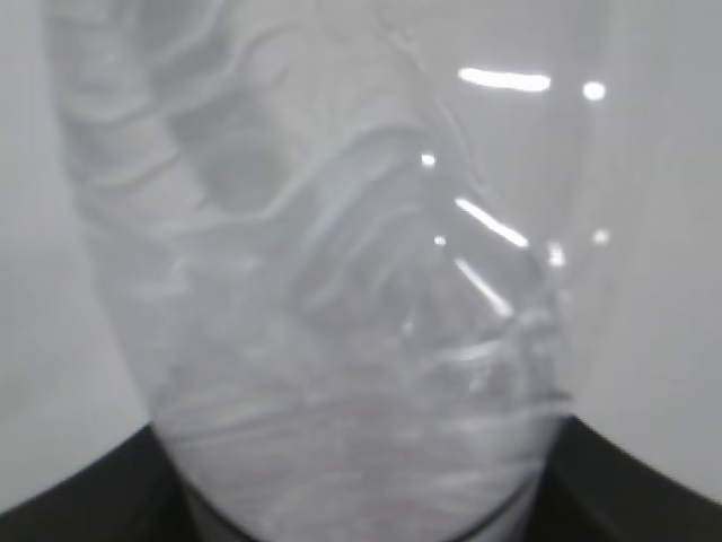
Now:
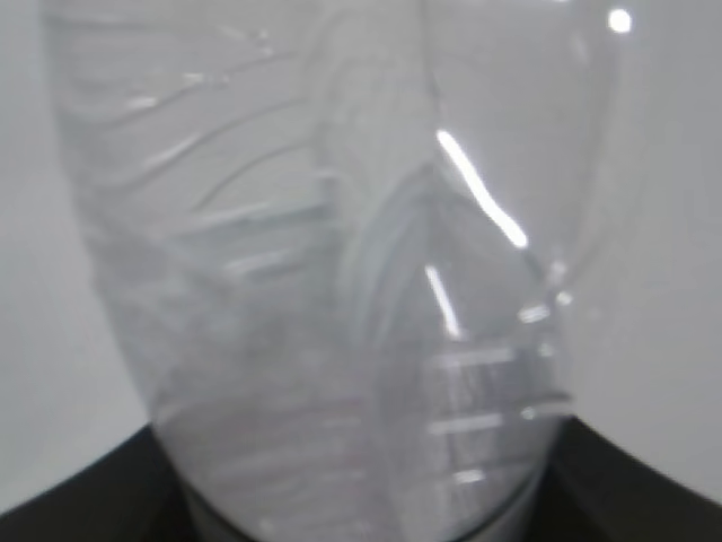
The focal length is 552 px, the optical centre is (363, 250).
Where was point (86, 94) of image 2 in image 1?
[133, 179]
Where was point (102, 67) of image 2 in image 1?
[137, 150]
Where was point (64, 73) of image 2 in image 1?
[110, 169]
